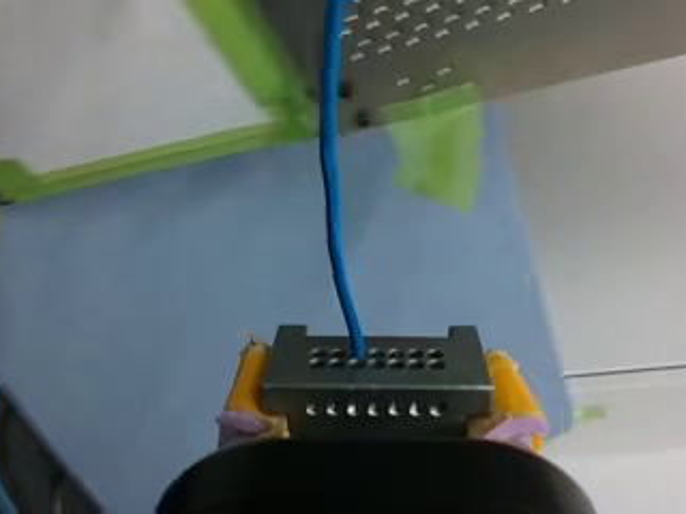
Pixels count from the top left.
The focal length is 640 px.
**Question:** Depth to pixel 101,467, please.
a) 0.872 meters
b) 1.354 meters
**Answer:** a

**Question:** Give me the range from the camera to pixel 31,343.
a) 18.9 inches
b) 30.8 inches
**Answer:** b

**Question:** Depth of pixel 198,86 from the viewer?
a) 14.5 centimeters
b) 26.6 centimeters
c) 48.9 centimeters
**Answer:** c

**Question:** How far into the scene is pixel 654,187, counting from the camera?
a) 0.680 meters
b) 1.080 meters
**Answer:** a

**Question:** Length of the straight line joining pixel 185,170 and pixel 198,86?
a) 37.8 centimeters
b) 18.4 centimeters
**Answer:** b

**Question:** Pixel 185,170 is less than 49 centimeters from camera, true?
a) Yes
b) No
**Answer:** b

